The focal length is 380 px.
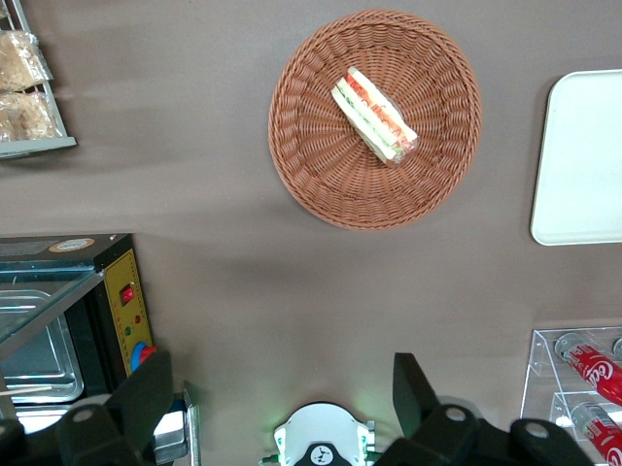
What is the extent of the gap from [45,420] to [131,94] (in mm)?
518

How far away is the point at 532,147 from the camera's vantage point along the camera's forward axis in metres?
0.579

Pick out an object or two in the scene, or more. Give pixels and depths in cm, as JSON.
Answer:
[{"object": "round reddish-brown basket", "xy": [311, 164], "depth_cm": 57.7}, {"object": "sandwich", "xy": [374, 115], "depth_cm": 46.7}, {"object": "cream-white tray", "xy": [584, 155], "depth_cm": 58.2}]

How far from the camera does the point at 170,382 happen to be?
15.4cm

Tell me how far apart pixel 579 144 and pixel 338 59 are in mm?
392

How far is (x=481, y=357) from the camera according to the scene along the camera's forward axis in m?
0.703

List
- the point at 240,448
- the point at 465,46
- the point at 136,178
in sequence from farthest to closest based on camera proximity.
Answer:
1. the point at 240,448
2. the point at 136,178
3. the point at 465,46

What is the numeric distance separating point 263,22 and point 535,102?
1.356 feet

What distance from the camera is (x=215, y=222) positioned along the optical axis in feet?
2.033

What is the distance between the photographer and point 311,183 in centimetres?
57.6

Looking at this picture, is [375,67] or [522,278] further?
[522,278]

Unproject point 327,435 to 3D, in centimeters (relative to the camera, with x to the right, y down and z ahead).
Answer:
(2.3, 34.8, 66.2)

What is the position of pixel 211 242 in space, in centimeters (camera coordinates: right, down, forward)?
(-17.1, 0.7, 63.0)

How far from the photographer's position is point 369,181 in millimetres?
588

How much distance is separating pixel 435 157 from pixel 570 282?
342 millimetres

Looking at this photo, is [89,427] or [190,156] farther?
[190,156]

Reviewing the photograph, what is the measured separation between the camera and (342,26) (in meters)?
0.486

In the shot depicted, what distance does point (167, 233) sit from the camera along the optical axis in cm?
62.5
